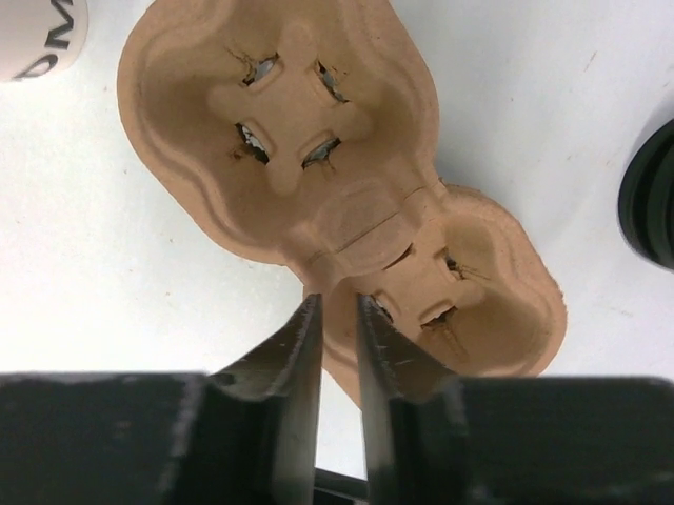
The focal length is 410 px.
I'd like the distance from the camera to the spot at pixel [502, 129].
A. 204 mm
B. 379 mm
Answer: A
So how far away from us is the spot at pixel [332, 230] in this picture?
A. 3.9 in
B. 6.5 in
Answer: B
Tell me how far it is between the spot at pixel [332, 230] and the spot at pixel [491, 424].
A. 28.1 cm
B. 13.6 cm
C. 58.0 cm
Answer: B
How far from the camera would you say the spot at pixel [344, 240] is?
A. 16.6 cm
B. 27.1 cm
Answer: A
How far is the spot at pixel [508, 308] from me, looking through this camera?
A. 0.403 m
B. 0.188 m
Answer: B
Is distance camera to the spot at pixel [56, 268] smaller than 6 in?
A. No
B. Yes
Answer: A
